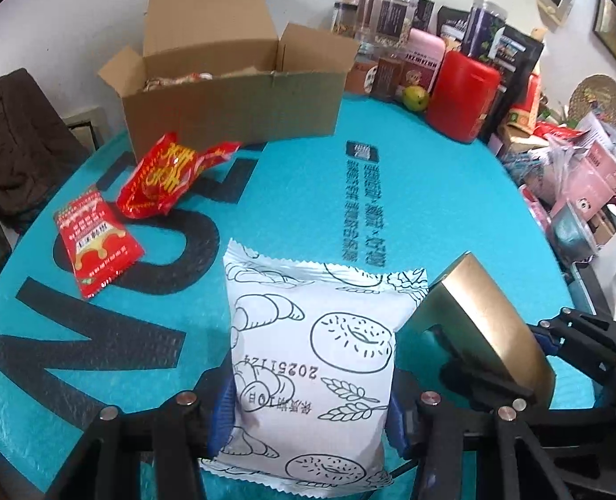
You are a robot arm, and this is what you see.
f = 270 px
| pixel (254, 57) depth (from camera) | 0.38 m |
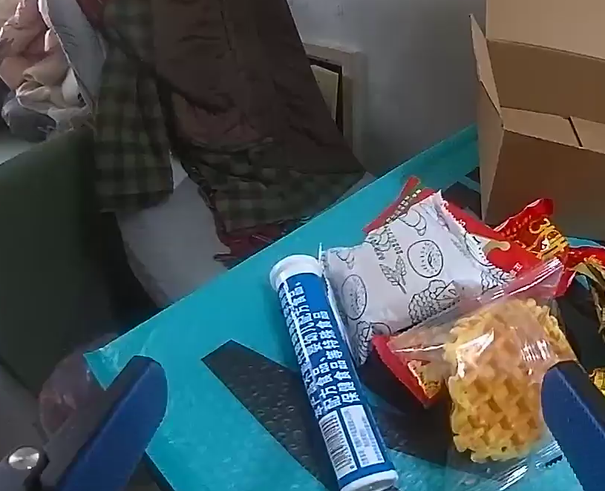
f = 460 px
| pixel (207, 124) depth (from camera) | 0.76 m |
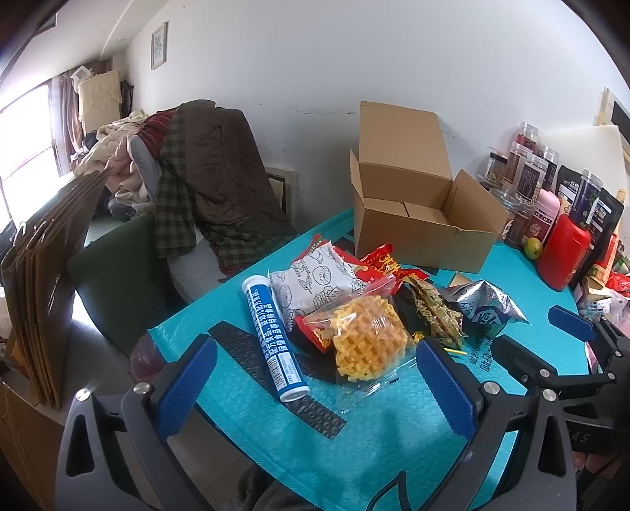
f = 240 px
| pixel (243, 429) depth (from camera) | 0.17 m |
